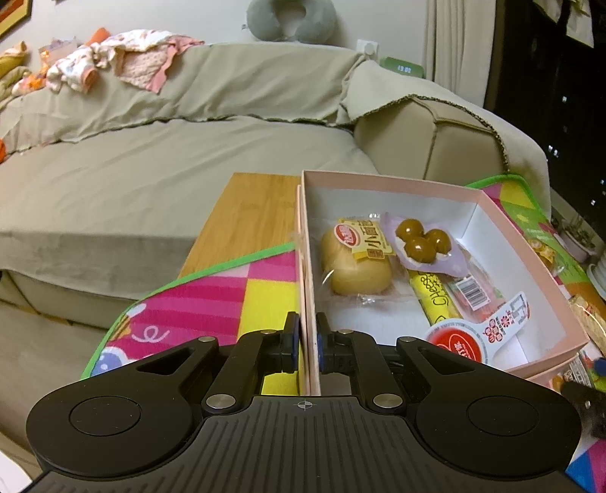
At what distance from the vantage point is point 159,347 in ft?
0.548

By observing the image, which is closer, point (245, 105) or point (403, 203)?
point (403, 203)

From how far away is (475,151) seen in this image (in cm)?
35.5

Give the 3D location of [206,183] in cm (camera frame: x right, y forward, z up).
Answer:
(-18.4, 50.3, 12.6)

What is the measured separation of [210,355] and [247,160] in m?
0.551

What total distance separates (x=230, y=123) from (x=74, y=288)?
62.6cm

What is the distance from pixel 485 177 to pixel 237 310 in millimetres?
419

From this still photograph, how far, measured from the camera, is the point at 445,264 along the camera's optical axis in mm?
228

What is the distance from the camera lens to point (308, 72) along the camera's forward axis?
790 millimetres

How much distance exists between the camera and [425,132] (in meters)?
0.374

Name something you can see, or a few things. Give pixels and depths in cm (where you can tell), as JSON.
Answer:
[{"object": "yellow cheese stick", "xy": [436, 300], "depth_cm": 20.2}, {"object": "wrapped bun", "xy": [354, 266], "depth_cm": 20.4}, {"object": "open pink box", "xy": [309, 266]}, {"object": "red-and-white packet", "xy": [466, 338], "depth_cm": 15.8}, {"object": "beige sofa", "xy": [152, 182], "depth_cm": 49.9}, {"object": "wooden tabletop", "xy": [250, 212], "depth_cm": 31.9}]

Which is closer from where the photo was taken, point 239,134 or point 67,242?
point 67,242

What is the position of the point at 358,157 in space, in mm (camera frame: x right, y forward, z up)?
(132, 658, 226)

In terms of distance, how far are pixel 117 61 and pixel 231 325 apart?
1.041 meters

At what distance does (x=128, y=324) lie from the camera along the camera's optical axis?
0.591ft

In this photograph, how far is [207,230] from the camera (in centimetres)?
28.8

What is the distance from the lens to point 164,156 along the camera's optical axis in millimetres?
580

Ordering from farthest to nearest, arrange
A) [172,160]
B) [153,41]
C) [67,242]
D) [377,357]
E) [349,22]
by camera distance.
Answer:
[349,22], [153,41], [172,160], [67,242], [377,357]
